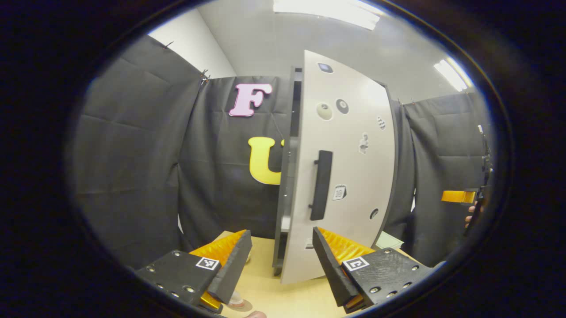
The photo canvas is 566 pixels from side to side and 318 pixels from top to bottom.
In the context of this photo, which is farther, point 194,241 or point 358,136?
point 194,241

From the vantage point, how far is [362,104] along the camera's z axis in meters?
0.33

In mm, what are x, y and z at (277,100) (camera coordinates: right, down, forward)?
(-33, -552, 1026)

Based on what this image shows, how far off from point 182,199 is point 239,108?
93.4 cm

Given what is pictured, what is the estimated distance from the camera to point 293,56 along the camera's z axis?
1.60 metres

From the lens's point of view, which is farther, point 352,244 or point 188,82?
point 188,82

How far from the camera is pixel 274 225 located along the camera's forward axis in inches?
35.11

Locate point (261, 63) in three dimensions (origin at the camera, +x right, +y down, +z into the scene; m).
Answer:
(-0.345, -1.917, 1.850)

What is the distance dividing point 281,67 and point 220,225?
2608 millimetres

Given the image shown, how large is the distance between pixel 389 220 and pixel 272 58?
108.79 inches

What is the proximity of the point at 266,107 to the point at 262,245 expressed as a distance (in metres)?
1.14

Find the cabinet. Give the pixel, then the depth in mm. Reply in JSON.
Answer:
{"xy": [283, 185], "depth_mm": 434}

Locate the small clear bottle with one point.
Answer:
(236,299)

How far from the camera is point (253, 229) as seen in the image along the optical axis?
0.89 meters

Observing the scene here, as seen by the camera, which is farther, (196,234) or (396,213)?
(196,234)

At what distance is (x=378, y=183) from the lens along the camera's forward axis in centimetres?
34.4

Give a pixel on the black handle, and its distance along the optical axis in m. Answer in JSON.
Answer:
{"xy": [321, 184], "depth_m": 0.283}

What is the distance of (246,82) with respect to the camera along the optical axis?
1056 mm

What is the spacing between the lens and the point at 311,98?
0.971ft

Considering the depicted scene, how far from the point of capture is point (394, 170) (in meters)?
0.36
